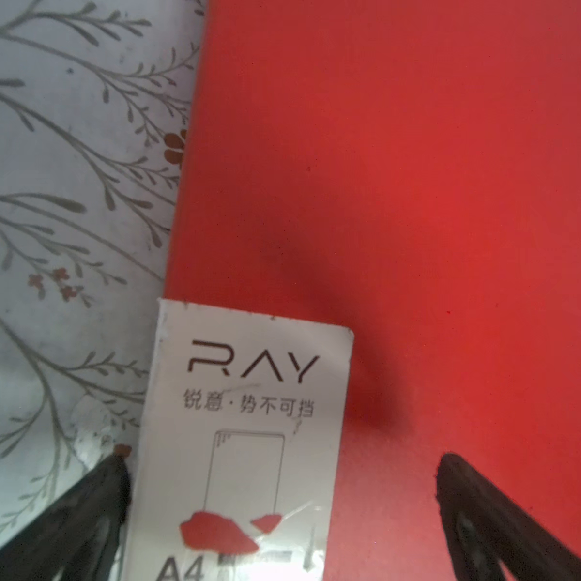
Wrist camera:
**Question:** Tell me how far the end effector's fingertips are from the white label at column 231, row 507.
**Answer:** 1.6 centimeters

